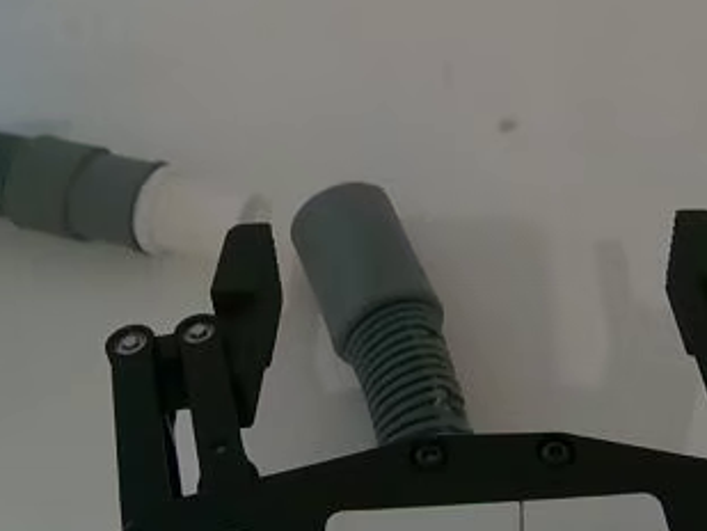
[request] What's the z-distance of the point at (664, 355) from the camera? Tell me briefly.
[reply] About 225 millimeters from the camera.
[request] What's the z-distance of the point at (17, 117) from the camera? Tell me briefly.
[reply] About 296 millimeters from the camera.
[request] What's the z-distance of the point at (701, 12) from the camera? Tell me briefly.
[reply] About 282 millimeters from the camera.
[request] What's the z-distance of the point at (266, 161) from the camera? Tell me briefly.
[reply] About 272 millimeters from the camera.
